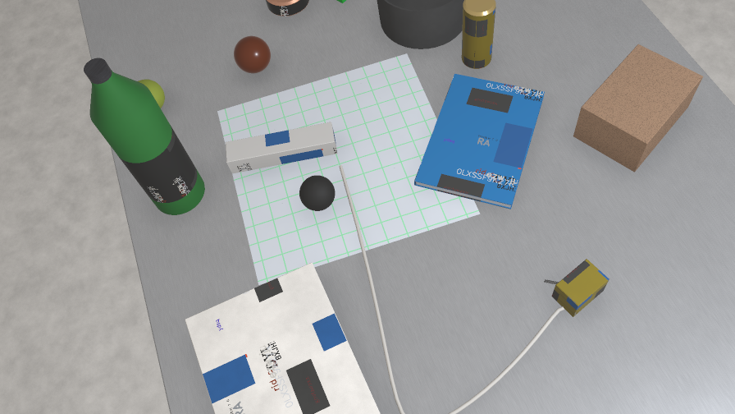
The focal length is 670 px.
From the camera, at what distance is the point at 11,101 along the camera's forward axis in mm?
2291

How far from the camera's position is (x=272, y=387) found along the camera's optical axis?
0.885 metres

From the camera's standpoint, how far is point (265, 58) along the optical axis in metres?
1.197

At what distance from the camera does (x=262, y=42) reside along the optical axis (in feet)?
3.929

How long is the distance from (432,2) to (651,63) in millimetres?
424

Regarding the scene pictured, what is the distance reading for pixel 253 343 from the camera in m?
0.918

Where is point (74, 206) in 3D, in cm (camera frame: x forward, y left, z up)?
(204.4, 90.0, 0.1)

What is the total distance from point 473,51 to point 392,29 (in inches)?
6.38

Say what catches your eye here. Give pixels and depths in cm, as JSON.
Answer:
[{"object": "bottle", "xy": [143, 139], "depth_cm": 92.7}, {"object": "ball", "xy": [252, 54], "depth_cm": 118.2}, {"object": "box", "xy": [580, 287], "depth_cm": 91.9}]

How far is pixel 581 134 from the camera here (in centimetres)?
107.5

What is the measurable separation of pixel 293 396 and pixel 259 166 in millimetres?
409

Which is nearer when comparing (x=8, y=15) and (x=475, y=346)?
(x=475, y=346)

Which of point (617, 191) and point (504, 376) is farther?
point (617, 191)

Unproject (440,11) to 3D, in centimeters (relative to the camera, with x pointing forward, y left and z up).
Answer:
(114.6, -12.6, 33.7)

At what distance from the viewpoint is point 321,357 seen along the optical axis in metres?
0.898

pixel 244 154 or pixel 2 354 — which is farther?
pixel 2 354

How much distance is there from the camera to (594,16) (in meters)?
1.220

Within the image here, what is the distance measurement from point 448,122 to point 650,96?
31.4 centimetres
